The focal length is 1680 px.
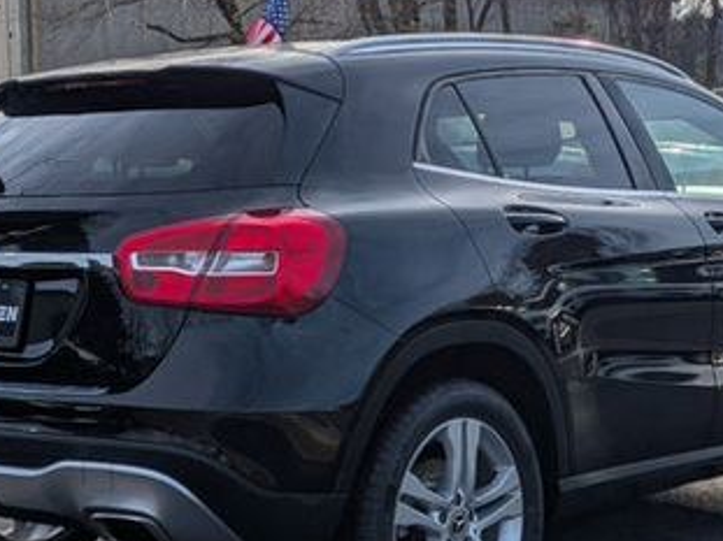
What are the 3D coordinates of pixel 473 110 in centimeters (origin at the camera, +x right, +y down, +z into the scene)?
(33, -47, 497)

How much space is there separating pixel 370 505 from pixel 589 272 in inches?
42.9

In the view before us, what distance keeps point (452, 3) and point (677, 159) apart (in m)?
16.3

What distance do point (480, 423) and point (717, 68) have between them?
31895mm

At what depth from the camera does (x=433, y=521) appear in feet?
14.8

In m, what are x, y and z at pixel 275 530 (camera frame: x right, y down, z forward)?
(-0.21, 0.64, 4.12)

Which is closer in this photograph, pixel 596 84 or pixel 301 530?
pixel 301 530

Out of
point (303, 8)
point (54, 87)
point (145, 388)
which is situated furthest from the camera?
point (303, 8)

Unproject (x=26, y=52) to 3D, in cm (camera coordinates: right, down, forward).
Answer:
(-510, -333, 2580)

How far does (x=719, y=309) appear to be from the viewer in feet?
17.8

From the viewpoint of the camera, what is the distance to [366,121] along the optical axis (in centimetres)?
459

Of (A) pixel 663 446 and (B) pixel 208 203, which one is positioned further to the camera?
(A) pixel 663 446

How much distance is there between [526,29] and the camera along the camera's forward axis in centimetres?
3222

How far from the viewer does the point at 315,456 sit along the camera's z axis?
13.6 ft

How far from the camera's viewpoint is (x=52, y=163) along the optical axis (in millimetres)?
4619

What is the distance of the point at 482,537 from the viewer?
468 cm

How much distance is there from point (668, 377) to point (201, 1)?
23.4m

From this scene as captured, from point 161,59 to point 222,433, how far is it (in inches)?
53.0

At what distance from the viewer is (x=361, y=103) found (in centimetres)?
462

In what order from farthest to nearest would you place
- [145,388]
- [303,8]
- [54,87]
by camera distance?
[303,8] → [54,87] → [145,388]

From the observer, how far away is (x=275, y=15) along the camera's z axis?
1479 cm

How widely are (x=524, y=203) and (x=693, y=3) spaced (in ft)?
92.8

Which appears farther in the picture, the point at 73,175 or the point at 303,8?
the point at 303,8
